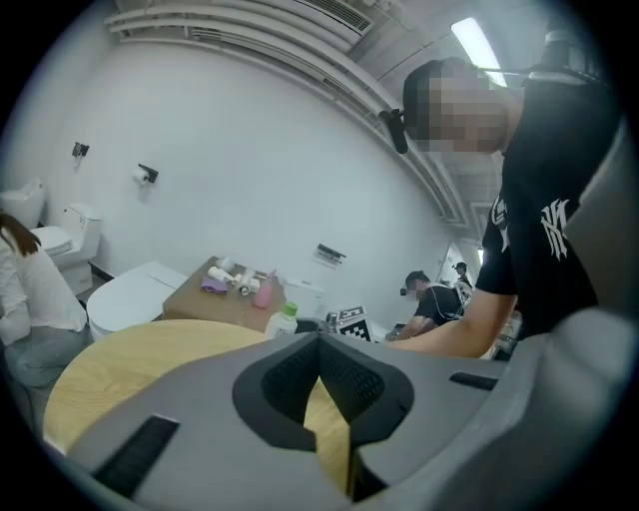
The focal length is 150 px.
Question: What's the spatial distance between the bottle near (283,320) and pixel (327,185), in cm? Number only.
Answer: 123.0

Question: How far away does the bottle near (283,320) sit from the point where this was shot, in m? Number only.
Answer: 0.282

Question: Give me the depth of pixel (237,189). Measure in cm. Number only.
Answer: 97.4

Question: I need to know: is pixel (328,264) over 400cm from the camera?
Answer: No.

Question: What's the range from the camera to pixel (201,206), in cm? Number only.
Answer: 89.4

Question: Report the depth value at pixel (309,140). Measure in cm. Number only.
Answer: 108.1

